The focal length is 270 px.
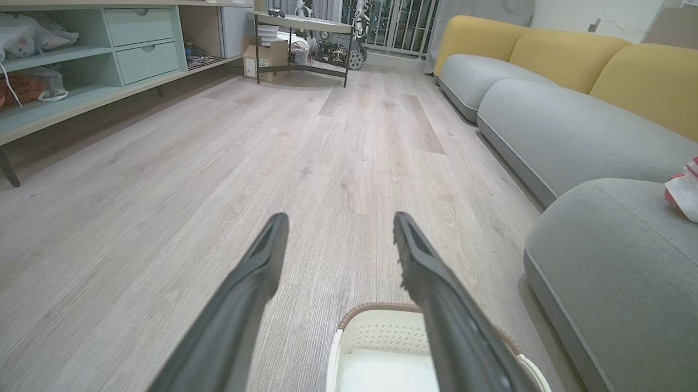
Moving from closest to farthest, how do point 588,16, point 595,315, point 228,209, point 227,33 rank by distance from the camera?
point 595,315, point 228,209, point 227,33, point 588,16

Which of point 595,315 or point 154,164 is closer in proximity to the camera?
point 595,315

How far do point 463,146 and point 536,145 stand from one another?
47.1cm

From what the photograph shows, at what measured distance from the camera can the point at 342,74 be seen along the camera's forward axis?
2.303m

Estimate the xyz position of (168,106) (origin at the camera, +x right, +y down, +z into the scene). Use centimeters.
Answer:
(-103.7, -51.7, 149.8)

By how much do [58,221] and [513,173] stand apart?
176.5 cm

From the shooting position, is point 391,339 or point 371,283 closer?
point 391,339

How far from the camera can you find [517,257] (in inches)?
32.61

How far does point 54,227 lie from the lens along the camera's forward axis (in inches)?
27.63

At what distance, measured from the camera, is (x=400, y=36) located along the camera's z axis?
3.669 metres

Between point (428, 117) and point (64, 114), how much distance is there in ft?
6.301

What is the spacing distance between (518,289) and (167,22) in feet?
6.009

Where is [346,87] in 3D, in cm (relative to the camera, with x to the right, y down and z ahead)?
(-2.9, -96.0, 233.9)

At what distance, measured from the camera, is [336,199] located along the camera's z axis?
96.0cm

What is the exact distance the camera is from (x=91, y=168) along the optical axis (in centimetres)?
94.2

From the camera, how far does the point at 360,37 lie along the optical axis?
308.2 centimetres

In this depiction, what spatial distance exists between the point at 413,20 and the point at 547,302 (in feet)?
12.993

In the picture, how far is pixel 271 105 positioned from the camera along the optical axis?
1.693 meters

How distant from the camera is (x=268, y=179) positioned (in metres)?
1.013

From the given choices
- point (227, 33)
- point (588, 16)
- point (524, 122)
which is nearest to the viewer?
point (524, 122)

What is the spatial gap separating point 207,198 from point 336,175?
1.558 ft

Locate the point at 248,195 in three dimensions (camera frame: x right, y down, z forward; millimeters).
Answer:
(-346, -4, 919)

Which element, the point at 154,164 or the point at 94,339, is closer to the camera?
the point at 94,339
